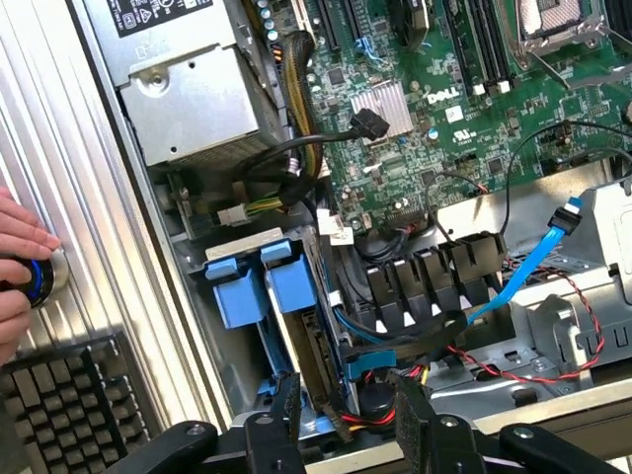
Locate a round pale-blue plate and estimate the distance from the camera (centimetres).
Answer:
This photo doesn't show any round pale-blue plate.
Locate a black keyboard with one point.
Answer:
(59, 395)
